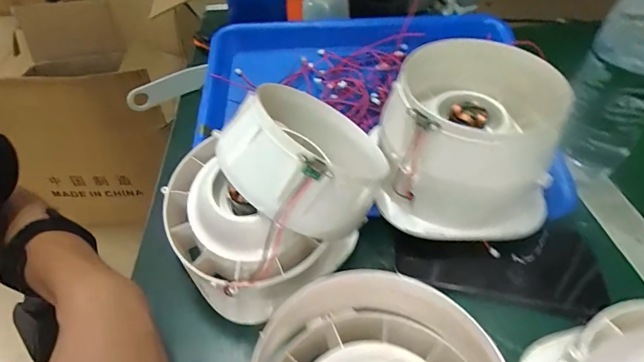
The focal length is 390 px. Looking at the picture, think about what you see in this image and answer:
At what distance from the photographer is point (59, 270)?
24.2cm

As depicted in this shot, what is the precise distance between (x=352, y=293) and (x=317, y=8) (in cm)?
35.2

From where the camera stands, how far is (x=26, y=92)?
84.2 centimetres

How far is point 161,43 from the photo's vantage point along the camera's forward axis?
1.198m

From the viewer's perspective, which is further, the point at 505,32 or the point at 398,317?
the point at 505,32

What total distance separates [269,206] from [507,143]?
0.520ft

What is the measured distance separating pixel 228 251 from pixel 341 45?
0.987 feet

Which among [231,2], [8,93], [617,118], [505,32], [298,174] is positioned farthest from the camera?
[8,93]

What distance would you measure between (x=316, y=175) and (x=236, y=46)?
290 millimetres

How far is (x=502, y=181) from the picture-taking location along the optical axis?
0.289 meters

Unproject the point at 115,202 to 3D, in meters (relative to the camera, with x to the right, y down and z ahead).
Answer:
(-0.625, 0.065, 1.138)

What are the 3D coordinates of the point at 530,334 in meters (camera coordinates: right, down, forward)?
(0.142, 0.105, 0.289)

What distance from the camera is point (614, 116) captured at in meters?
0.331

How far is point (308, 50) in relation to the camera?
46.5cm

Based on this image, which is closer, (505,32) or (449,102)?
(449,102)

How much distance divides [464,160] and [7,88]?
101.4cm

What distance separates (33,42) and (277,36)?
1.173 metres

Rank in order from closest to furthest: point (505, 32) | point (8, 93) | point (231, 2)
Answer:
point (505, 32), point (231, 2), point (8, 93)

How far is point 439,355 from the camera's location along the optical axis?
23.2 centimetres

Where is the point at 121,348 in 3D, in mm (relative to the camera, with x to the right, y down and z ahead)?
(-109, 91, 209)

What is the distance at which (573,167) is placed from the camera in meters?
0.393

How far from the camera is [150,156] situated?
1047mm

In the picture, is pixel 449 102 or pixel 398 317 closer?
pixel 398 317
